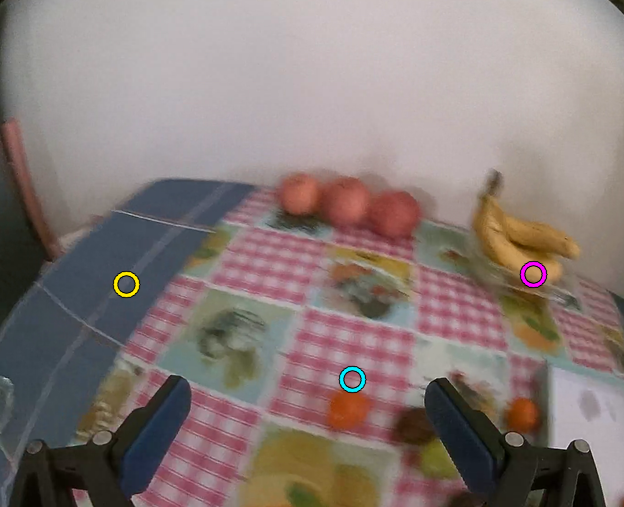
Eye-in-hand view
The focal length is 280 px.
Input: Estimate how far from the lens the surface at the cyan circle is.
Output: 0.239m.
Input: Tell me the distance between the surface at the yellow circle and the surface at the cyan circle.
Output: Somewhere around 0.308m.
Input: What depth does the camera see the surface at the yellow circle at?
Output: 0.318m from the camera.
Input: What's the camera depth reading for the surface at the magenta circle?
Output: About 0.287m.
